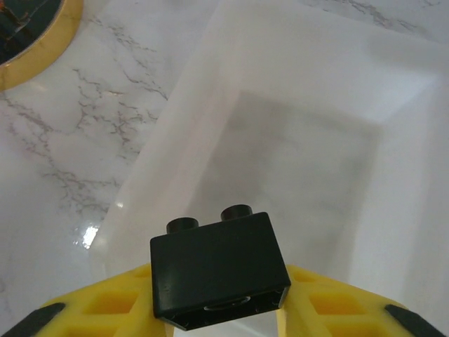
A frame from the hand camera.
The physical width of the square black lego at pixel column 220, row 272 comes out to 3.0 cm.
